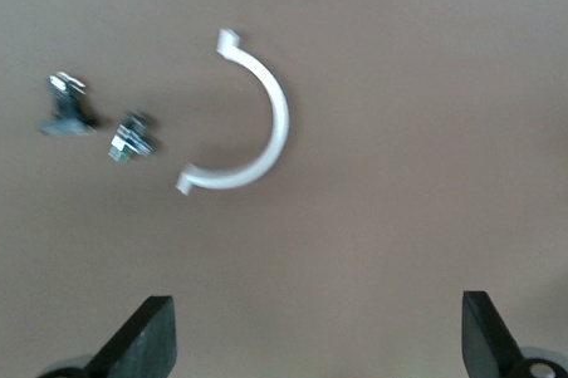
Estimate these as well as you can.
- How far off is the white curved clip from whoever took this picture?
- It's about 55.9 cm away.
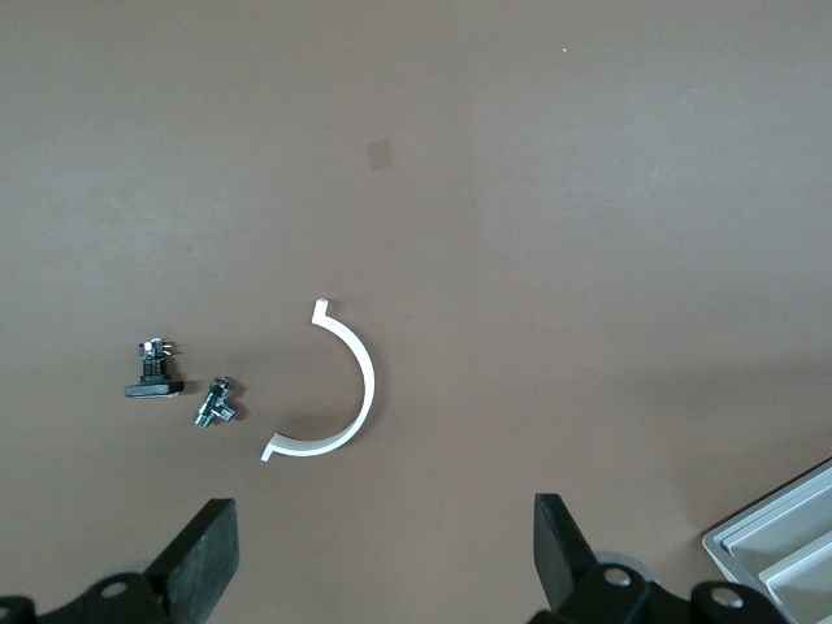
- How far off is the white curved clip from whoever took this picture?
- It's about 56.5 cm away.
